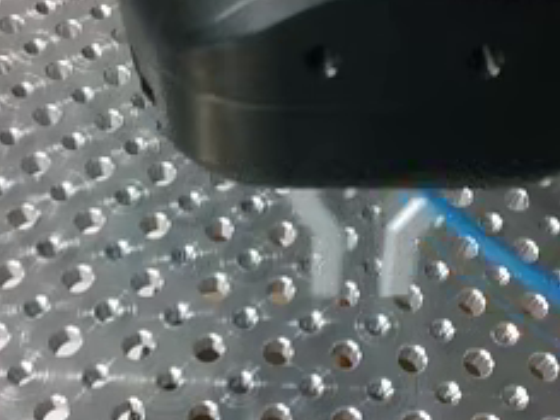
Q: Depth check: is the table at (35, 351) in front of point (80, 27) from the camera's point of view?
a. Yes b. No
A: a
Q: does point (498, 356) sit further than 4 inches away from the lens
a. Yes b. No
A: a
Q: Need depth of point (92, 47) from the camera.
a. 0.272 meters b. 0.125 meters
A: a
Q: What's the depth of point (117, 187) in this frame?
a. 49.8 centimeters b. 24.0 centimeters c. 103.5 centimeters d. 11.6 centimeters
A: b
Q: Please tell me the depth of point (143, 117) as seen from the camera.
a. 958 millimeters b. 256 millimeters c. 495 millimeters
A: b
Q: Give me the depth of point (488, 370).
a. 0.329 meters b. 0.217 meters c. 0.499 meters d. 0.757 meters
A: b
